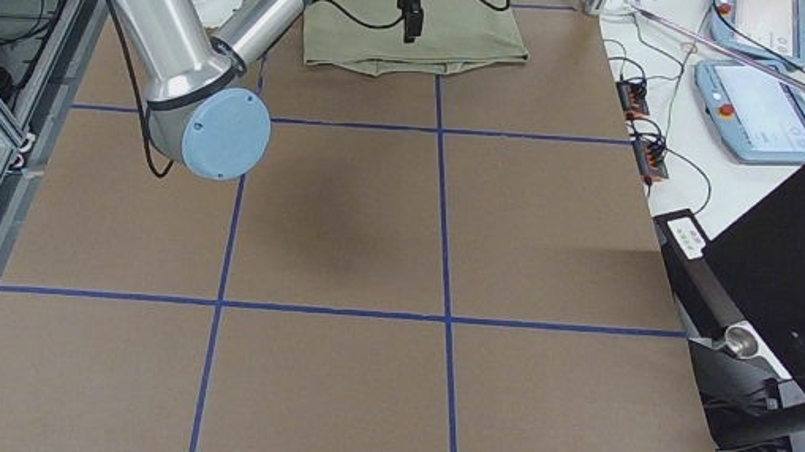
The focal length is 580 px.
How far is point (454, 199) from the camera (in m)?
1.146
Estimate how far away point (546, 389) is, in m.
0.943
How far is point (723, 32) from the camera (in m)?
1.505
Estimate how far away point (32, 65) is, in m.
2.295
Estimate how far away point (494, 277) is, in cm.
105.2
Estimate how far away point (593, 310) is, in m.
1.017
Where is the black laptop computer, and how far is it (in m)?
(777, 266), 0.878 m
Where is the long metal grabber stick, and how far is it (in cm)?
(770, 71), 142.5 cm
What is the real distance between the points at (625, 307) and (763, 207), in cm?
27.3
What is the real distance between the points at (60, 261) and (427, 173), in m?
0.715
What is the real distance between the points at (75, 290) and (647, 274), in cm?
102.6
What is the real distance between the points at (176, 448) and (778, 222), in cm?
95.9
